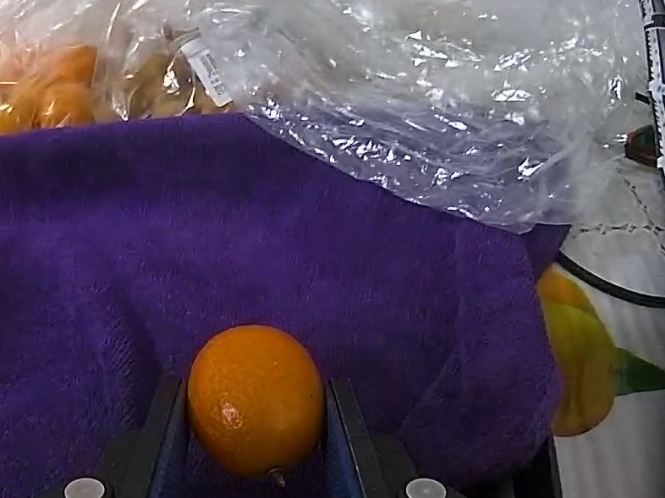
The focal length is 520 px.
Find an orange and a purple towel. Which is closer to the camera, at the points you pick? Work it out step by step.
Orange: pixel (255, 392), depth ~ 10.3 cm
Purple towel: pixel (7, 297), depth ~ 18.4 cm
Compare the depths: 10.3 < 18.4
Answer: orange
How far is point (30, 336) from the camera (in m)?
0.169
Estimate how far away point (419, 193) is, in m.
0.149
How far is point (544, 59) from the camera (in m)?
0.152
